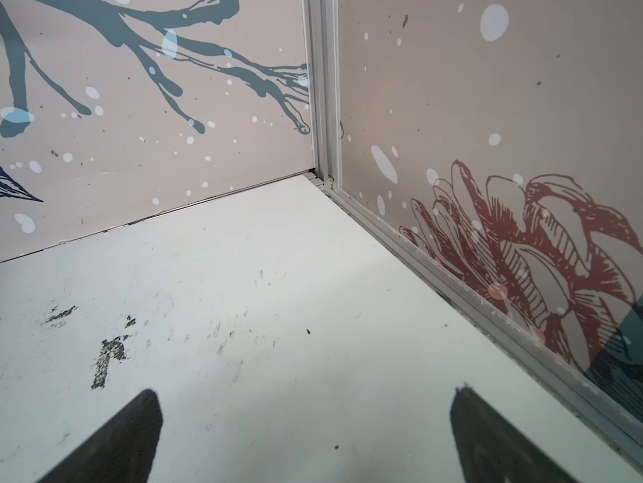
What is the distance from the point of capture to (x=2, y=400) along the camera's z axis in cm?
21.8

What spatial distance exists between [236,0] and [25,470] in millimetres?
490

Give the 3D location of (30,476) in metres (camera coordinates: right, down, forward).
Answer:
(-0.186, 0.140, 0.181)

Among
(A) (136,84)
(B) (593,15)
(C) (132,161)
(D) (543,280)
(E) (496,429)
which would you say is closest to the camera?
(E) (496,429)

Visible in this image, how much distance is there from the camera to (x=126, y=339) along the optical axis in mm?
257

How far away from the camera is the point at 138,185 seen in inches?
17.08

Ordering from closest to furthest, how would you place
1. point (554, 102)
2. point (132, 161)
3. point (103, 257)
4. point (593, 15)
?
point (593, 15) < point (554, 102) < point (103, 257) < point (132, 161)

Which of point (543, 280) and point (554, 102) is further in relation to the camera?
point (543, 280)

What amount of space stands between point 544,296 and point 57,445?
0.40 metres

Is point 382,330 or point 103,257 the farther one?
point 103,257

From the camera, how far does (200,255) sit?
34.5 cm

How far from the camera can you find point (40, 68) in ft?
1.08

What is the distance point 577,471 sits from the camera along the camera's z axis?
0.580 feet

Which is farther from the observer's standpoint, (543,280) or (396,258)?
(396,258)

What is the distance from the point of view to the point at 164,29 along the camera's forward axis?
364mm

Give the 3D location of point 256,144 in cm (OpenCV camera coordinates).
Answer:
(-11.1, -15.3, 48.7)

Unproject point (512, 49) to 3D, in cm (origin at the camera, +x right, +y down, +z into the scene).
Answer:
(14.4, -13.6, 22.8)

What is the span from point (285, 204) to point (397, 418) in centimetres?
29.5

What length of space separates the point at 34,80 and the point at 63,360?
0.32m

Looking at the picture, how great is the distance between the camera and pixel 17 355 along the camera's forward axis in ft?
0.81

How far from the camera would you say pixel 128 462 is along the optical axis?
7.8cm

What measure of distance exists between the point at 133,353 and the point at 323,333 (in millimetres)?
164

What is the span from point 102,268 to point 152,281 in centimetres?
7.6
